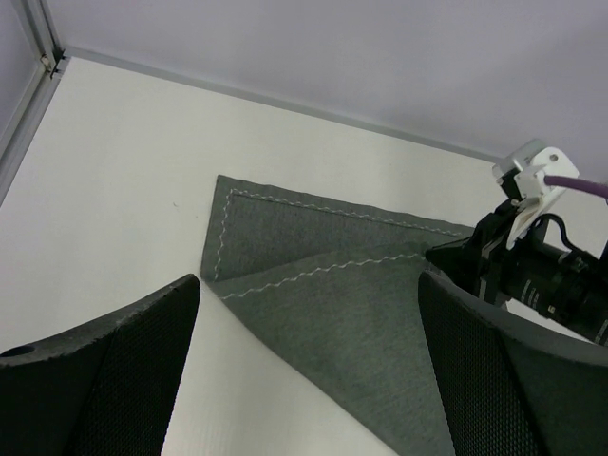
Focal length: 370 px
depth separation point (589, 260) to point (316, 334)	216 mm
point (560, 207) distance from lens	775 mm
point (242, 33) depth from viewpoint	555 mm
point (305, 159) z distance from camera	621 mm
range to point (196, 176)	546 mm
